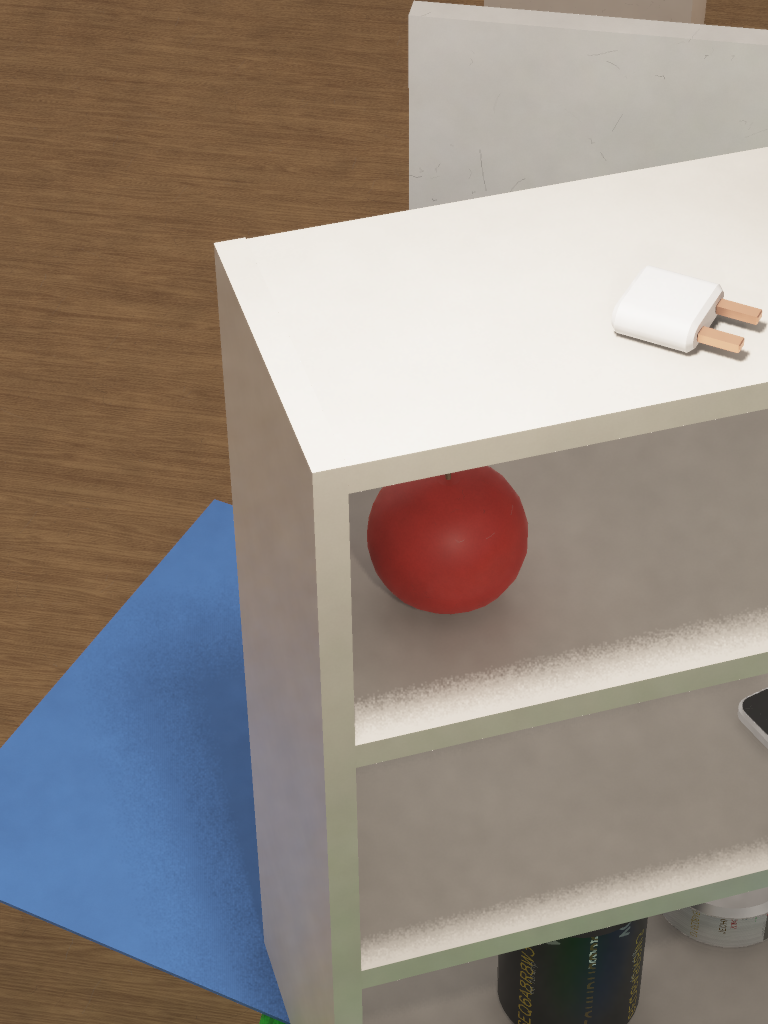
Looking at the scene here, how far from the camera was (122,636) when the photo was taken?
153.5 centimetres

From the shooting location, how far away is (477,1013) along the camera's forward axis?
1.28 meters

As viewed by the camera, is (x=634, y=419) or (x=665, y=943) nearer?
(x=634, y=419)

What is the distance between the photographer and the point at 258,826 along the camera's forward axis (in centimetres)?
125.7

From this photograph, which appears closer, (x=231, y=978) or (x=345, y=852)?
(x=345, y=852)

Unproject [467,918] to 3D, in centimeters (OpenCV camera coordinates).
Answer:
(4.2, 20.5, 112.7)

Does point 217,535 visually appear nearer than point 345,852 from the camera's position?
No

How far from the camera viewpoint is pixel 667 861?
1.15m

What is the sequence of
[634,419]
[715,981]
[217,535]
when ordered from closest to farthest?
[634,419], [715,981], [217,535]

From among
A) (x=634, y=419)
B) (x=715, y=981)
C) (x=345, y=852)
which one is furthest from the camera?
(x=715, y=981)

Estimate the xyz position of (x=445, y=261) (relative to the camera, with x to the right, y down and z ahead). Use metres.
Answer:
(0.027, -0.111, 0.994)

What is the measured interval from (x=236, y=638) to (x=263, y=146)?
69.29 inches

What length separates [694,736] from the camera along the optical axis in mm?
1219

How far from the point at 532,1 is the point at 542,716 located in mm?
2015

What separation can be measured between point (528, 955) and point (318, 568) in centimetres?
38.4

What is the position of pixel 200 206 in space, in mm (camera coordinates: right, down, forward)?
(-252, -419, 3070)

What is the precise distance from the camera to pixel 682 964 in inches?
51.36

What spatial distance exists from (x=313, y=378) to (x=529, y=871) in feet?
1.12

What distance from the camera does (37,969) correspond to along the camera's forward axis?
210.3cm

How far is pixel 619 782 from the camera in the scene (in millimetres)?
1195

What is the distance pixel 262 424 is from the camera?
0.98 m

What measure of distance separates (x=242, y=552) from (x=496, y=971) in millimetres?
342

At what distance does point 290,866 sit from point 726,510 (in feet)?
0.96
